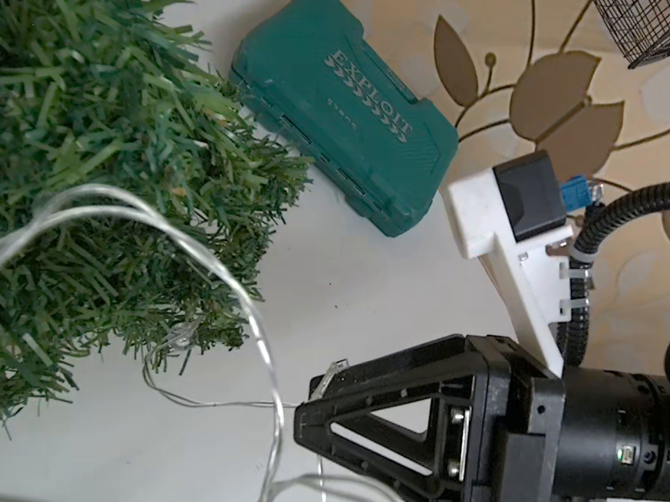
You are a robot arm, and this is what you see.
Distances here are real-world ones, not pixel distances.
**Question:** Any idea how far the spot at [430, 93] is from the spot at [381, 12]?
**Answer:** Roughly 5.0 inches in a straight line.

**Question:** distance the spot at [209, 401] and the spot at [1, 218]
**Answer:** About 10.7 inches, straight-line.

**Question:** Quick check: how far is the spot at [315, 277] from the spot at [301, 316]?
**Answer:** That's roughly 1.9 inches.

